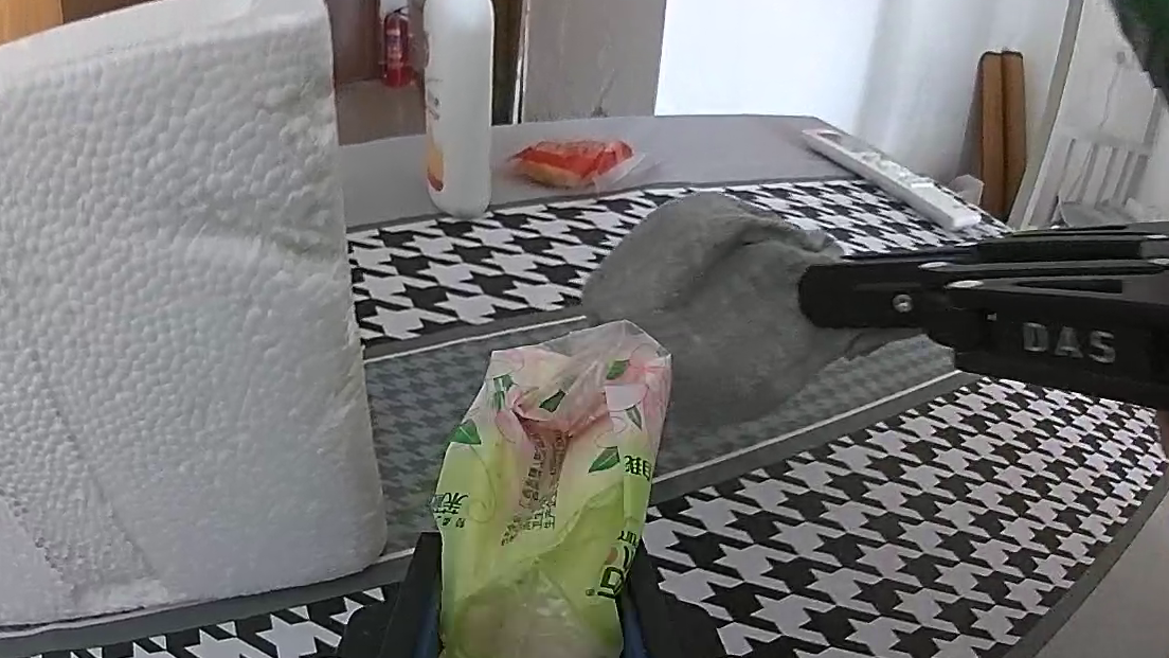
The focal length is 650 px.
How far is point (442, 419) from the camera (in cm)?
27.4
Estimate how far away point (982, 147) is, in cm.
181.3
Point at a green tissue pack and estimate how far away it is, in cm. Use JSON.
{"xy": [544, 547], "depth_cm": 9.9}
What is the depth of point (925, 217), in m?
0.487
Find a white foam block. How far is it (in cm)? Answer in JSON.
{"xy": [78, 345], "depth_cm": 14.4}
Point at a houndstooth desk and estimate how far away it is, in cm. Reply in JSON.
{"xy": [894, 557], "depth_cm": 22.1}
